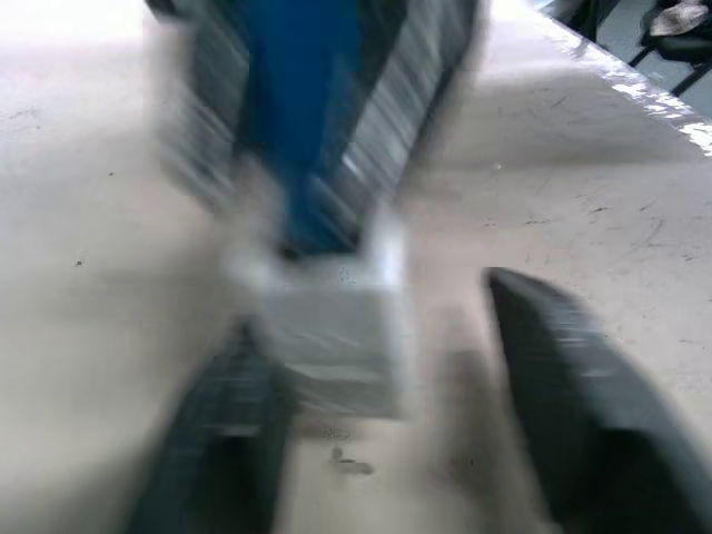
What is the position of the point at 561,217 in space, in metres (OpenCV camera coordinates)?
(0.066, -0.016, 0.140)

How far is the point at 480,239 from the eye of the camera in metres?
0.132

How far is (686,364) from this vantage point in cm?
10.2

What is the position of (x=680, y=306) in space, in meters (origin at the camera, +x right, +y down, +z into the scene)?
(0.085, 0.010, 0.114)

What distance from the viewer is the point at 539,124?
0.181 m

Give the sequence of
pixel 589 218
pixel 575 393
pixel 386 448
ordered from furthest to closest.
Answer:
pixel 589 218 → pixel 386 448 → pixel 575 393

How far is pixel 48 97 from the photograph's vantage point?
206 mm

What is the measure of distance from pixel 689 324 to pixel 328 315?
0.098m

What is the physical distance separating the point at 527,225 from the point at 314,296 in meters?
0.094

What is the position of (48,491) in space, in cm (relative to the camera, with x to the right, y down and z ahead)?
(-5.9, 4.3, 8.3)

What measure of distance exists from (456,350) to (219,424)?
0.195ft

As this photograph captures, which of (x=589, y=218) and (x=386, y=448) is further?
(x=589, y=218)

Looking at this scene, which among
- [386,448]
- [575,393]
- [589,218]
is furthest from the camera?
[589,218]

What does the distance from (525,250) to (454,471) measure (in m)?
0.070

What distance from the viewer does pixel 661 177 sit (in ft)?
0.504

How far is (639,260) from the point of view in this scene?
4.95 inches

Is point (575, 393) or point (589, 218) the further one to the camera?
point (589, 218)

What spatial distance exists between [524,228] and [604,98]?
0.351ft

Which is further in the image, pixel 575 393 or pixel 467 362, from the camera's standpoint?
pixel 467 362

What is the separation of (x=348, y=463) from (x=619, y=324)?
7.6cm

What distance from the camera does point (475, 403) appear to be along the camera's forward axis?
9.5 centimetres

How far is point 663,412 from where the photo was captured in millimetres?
61

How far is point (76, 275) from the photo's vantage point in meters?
0.123
